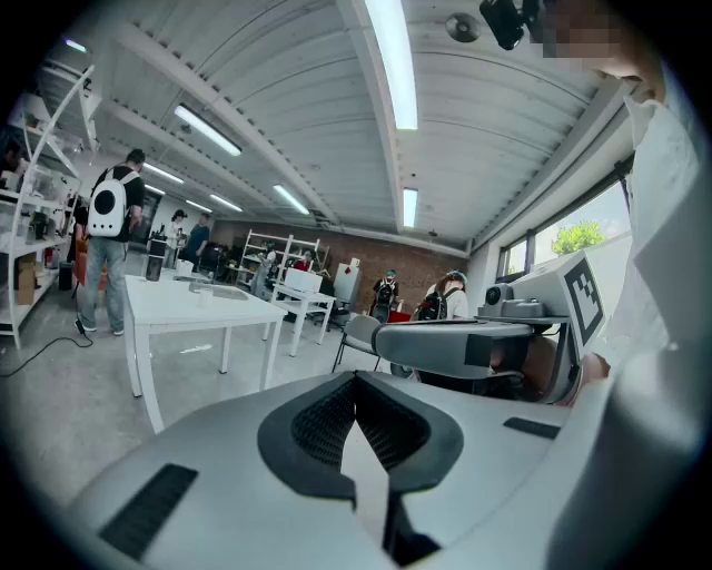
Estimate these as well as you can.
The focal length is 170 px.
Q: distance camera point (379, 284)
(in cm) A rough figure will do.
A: 380 centimetres
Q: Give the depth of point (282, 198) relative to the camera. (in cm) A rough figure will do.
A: 436 centimetres
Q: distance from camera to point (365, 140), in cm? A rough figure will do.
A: 183 centimetres
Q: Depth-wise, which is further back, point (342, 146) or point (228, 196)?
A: point (228, 196)
